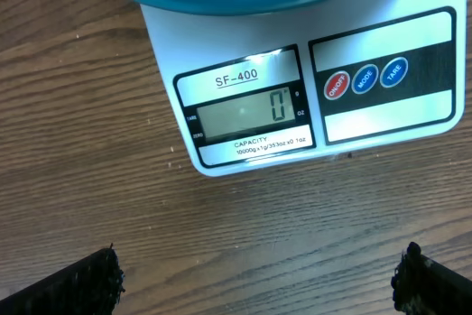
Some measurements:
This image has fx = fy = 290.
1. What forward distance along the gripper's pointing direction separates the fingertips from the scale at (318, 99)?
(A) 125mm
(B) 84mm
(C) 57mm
(B) 84mm
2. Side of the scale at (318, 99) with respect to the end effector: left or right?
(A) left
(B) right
(B) right
